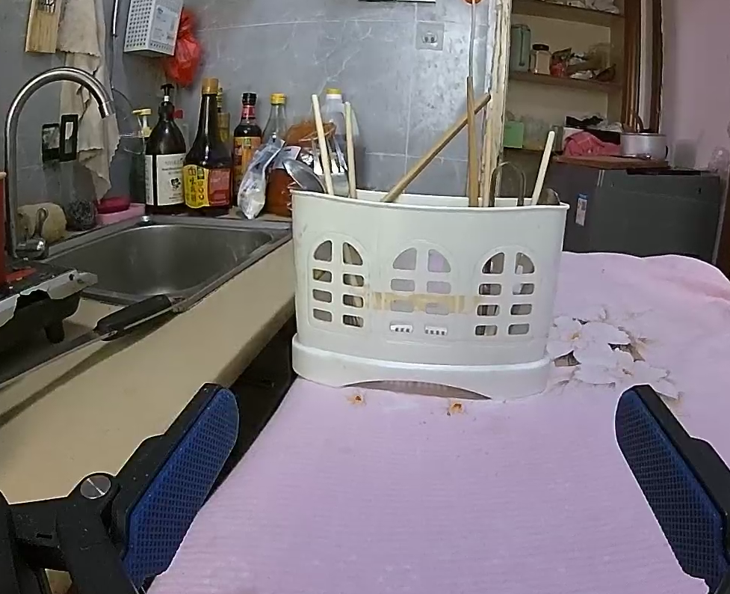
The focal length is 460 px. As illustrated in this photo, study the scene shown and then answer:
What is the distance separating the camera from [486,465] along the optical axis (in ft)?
0.759

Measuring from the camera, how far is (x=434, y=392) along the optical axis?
299mm

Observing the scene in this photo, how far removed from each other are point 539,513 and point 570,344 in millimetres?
205

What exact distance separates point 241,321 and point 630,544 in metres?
0.339

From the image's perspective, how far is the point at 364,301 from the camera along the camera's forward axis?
0.294m

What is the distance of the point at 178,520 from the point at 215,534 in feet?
0.390

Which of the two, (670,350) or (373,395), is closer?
(373,395)

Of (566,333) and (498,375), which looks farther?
(566,333)

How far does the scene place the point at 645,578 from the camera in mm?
143

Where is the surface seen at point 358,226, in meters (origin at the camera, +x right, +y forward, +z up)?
(-0.004, 0.280, 0.043)

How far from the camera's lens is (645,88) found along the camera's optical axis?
68.18 inches

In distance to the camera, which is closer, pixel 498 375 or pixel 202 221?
pixel 498 375

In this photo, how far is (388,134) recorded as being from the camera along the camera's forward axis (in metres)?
0.938

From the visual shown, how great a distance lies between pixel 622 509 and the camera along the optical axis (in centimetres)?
18.7

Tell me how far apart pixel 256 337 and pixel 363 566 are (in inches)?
9.23

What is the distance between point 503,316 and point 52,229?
2.258 feet

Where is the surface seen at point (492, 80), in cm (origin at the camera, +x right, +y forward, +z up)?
(26.1, 86.5, 45.6)

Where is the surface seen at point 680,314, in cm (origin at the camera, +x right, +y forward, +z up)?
(34.6, 42.2, -2.7)

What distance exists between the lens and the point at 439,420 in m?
0.275

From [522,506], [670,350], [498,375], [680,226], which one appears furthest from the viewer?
[680,226]

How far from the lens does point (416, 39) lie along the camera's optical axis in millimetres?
859

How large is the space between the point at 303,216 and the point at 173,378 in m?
0.144

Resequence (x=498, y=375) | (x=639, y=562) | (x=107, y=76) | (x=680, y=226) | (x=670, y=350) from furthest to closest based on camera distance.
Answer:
(x=680, y=226) → (x=107, y=76) → (x=670, y=350) → (x=498, y=375) → (x=639, y=562)
